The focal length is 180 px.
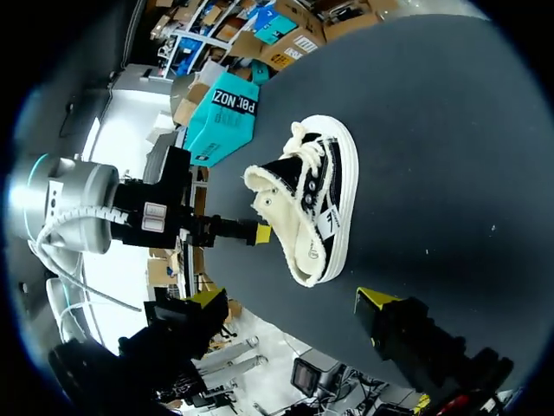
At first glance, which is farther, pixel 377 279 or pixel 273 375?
pixel 273 375

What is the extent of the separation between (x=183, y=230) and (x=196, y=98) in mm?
1816

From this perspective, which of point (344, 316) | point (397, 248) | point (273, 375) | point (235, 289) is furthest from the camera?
point (273, 375)

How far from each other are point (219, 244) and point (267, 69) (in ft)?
5.457

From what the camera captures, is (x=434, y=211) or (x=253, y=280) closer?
(x=434, y=211)

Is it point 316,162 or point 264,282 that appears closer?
point 316,162

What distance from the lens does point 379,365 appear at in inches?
7.35

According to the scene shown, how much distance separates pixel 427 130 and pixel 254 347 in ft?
7.688

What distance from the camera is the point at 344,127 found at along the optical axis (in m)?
0.246

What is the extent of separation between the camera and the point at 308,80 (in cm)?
32.7

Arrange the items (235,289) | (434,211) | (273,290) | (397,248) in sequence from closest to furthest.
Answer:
(434,211) → (397,248) → (273,290) → (235,289)

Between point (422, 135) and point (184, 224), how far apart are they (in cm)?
30.9

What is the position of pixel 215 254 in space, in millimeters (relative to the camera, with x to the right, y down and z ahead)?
(-274, 124, 628)

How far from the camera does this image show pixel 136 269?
7.135 ft

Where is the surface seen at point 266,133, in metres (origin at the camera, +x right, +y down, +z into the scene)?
(-0.059, -0.227, 0.430)

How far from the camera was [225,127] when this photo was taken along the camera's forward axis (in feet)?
1.360

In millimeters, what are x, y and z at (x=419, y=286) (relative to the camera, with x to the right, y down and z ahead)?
(162, 81, 173)

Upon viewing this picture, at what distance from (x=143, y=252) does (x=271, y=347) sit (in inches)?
96.98

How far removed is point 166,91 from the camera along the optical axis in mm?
2248

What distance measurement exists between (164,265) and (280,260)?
5.421 feet

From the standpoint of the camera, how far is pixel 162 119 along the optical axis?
7.443 feet

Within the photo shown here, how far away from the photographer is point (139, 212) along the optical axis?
0.133 m

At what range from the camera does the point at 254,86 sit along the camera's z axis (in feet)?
1.538
